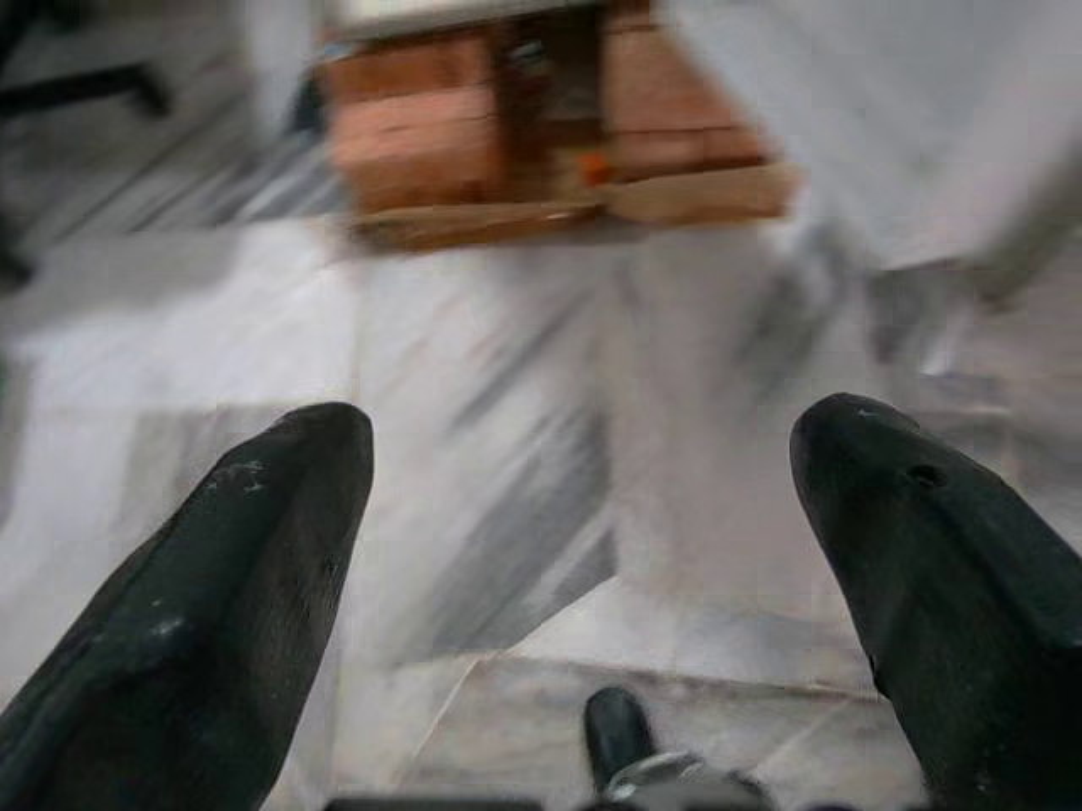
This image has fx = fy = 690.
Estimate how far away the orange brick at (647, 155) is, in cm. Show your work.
True size ~ 10.8 cm
Edge pixels: (612, 157), (703, 153)
Size in pixels = sqrt((703 - 612)**2 + (157 - 153)**2) = 91 px
Depth = focal length * true size / size in pixels = 690 * 10.8 / 91 = 81.9 cm
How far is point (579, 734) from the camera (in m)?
0.666
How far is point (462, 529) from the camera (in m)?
0.771
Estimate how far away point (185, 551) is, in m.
0.061
